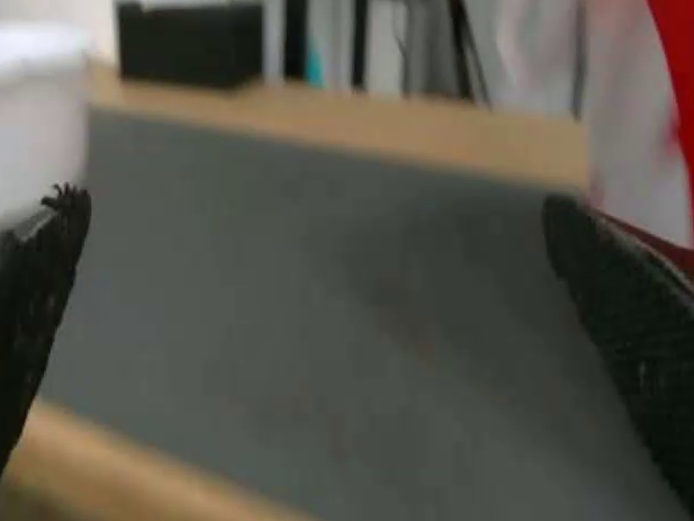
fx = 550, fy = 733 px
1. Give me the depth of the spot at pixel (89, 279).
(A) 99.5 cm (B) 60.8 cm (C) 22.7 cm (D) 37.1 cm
(D)
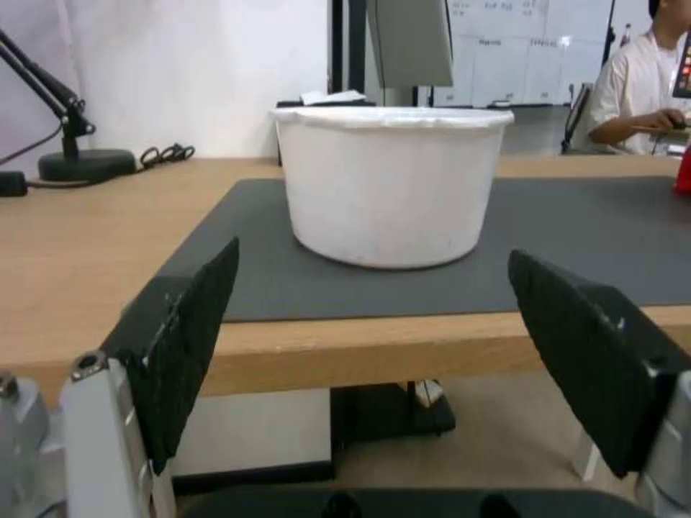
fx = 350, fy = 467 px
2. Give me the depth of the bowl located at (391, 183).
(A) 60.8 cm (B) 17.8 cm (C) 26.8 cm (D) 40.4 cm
(C)
